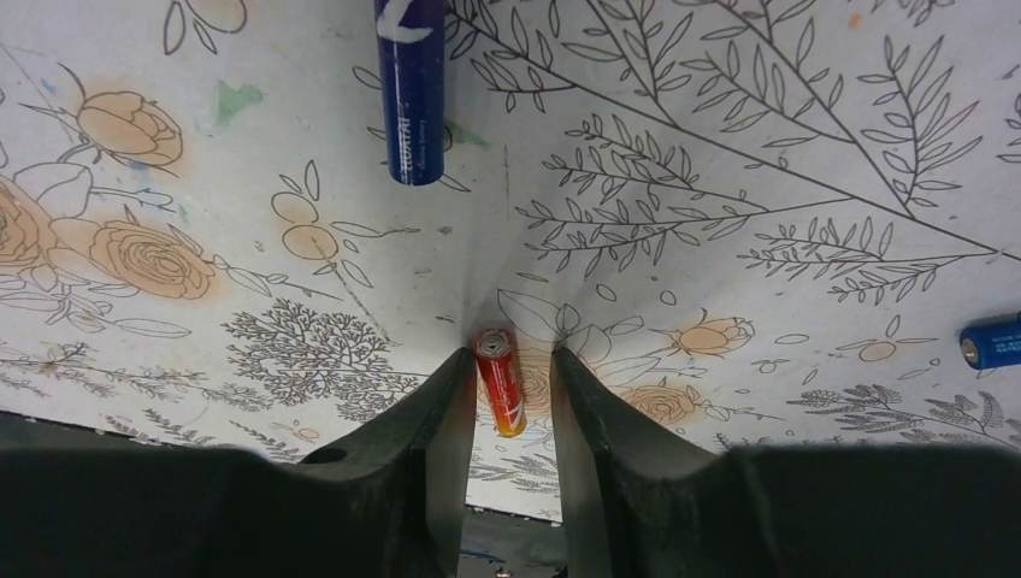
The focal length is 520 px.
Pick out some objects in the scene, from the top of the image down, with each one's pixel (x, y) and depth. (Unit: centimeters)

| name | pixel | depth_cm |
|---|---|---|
| blue battery | [409, 33] | 7.5 |
| red and orange battery | [494, 349] | 14.0 |

